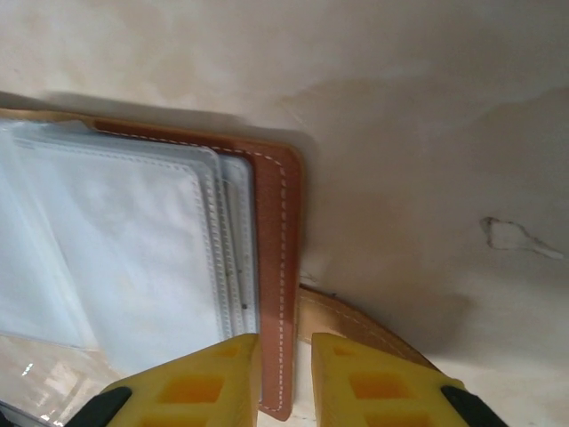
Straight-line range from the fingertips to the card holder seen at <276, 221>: 3.6 cm.
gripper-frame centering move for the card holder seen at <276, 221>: Left by 0.3 cm, up by 3.5 cm.
